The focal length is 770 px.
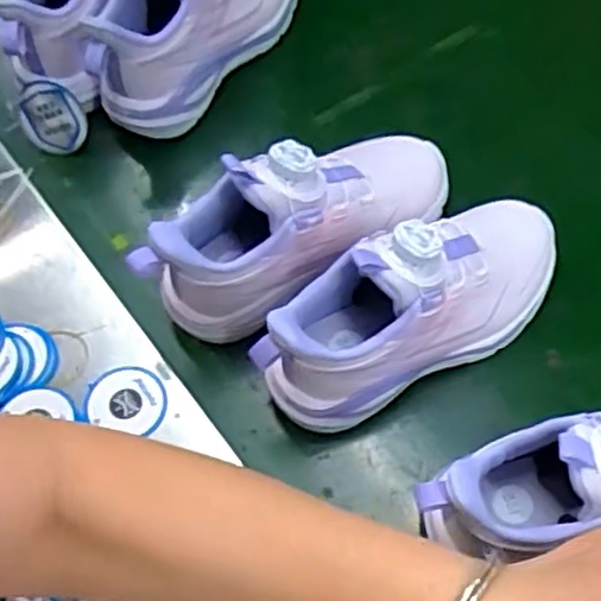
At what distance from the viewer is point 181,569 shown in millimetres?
335

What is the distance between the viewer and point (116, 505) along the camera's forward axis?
331 millimetres

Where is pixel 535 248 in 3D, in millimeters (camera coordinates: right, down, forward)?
(148, -32, 476)

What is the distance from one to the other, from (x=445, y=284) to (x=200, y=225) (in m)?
0.16

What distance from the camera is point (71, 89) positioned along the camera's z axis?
21.96 inches

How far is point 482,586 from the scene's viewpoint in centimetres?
32.5

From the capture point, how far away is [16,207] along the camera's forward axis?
1.739 ft

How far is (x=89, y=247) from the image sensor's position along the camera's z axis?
0.55m

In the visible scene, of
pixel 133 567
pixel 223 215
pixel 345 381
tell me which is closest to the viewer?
pixel 133 567

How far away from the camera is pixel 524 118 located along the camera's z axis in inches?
24.29

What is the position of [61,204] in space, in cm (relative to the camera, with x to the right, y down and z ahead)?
(-16.6, -6.5, 55.9)

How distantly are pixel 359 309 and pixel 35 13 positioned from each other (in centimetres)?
27.7

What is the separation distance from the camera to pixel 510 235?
471 mm

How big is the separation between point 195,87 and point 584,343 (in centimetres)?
32.1

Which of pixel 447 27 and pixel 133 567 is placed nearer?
pixel 133 567

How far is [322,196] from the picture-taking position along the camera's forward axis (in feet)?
1.48

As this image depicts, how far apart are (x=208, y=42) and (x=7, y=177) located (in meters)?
0.16

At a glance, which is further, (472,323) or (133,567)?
(472,323)

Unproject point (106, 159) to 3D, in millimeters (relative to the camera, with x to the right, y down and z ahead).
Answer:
(-136, -98, 566)

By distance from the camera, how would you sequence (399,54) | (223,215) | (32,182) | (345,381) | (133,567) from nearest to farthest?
(133,567)
(345,381)
(223,215)
(32,182)
(399,54)

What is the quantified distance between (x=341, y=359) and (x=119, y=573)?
15.9 cm

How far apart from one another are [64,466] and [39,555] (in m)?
0.04

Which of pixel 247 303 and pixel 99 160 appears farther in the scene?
pixel 99 160
